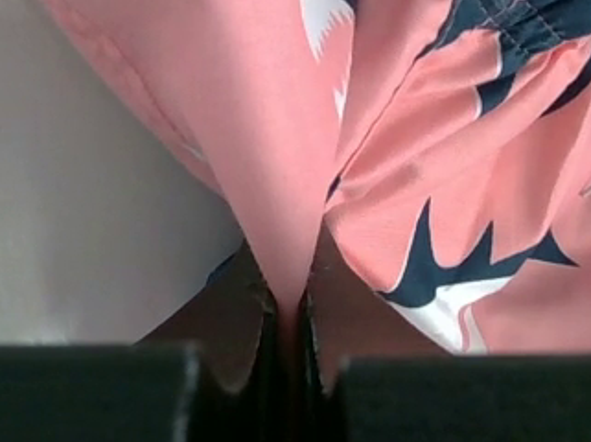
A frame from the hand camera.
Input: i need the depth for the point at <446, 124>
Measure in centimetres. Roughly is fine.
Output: 15 cm.
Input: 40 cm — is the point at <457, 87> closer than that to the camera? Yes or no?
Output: Yes.
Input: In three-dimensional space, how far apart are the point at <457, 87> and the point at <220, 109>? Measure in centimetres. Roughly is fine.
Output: 6 cm.
